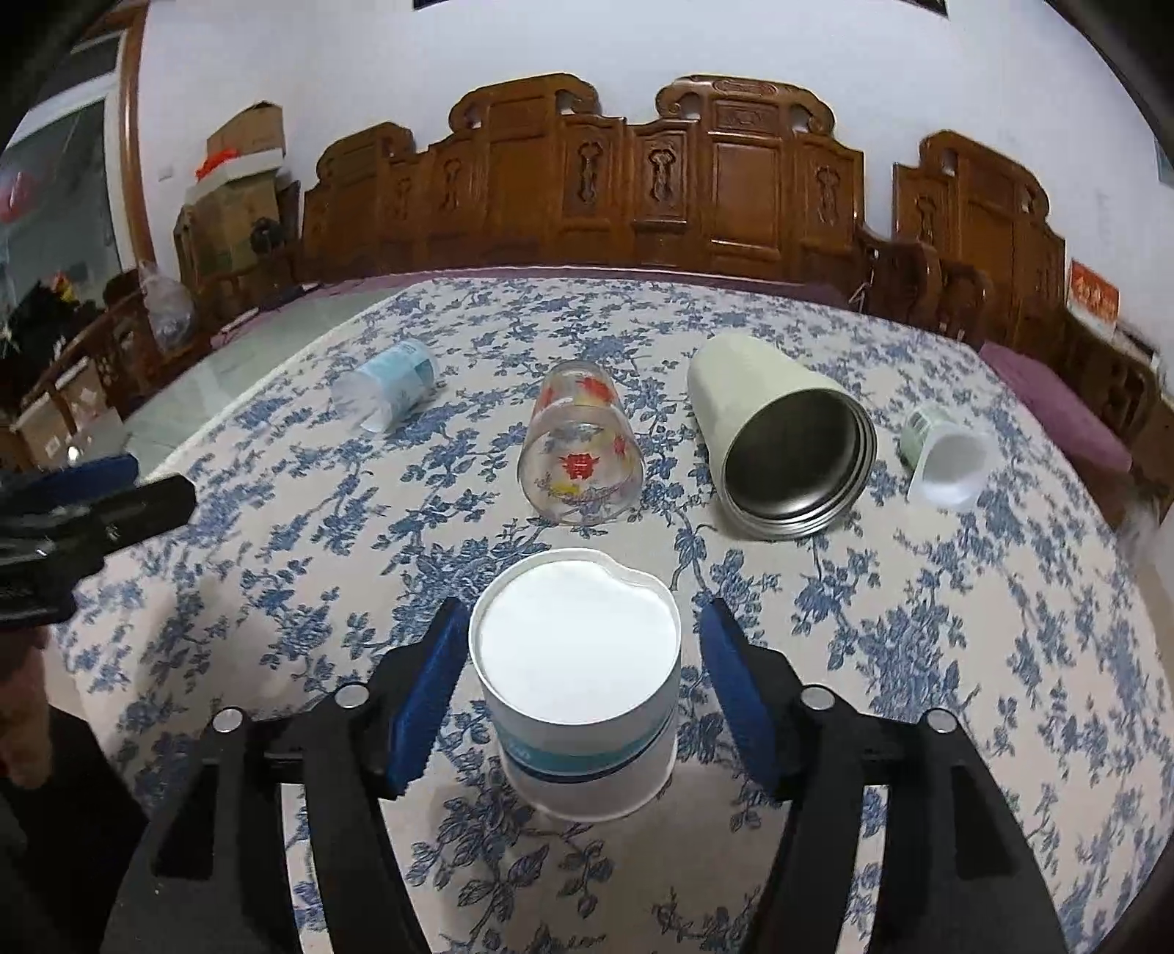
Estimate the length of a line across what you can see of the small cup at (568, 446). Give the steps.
Physical size ≈ 6.6 cm
Endpoints: (518, 465), (630, 424)
Apparent size = √((630 - 518)² + (465 - 424)²) = 119 px
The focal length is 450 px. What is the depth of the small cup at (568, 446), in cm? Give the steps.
Distance from the camera = focal length · physical size / apparent size = 450 · 6.6 / 119 = 25.0 cm
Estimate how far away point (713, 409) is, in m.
0.238
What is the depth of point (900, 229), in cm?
90.4
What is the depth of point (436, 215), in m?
1.299
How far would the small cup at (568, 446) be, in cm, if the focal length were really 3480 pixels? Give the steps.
Distance from the camera = focal length · physical size / apparent size = 3480 · 6.6 / 119 = 193.0 cm
